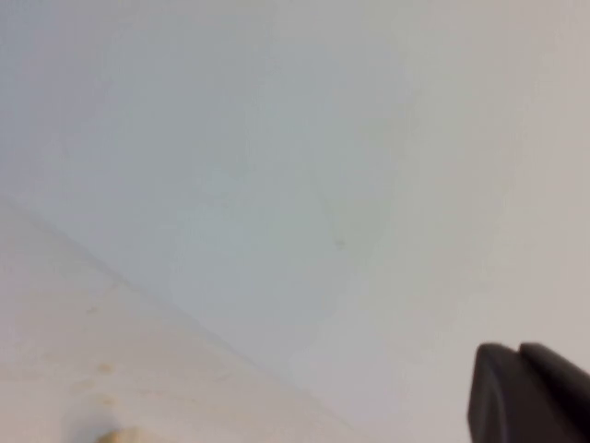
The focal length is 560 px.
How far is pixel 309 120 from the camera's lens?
586 mm

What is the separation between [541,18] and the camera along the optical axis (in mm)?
483

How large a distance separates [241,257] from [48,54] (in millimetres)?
341

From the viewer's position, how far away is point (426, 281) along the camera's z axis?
0.593 meters

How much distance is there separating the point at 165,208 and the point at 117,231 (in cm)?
8.7

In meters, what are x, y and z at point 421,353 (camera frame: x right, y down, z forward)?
(0.150, 0.141, 0.625)

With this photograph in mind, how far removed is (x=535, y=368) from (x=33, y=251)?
0.716 metres

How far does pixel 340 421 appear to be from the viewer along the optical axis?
65.9cm

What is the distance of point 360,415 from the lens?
2.221ft

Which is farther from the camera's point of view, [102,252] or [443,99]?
[102,252]

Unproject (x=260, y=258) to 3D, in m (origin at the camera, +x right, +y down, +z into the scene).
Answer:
(-0.032, 0.037, 0.661)

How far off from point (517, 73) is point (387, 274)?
0.237 metres

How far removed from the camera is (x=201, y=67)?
0.619 m

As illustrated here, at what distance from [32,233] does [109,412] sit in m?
0.305

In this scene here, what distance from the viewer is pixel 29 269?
684 mm

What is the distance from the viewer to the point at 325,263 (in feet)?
2.066

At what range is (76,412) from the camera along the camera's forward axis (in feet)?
1.772

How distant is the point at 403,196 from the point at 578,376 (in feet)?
1.585

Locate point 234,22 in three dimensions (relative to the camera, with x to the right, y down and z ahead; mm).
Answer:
(-56, -216, 589)

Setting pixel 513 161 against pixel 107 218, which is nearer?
pixel 513 161
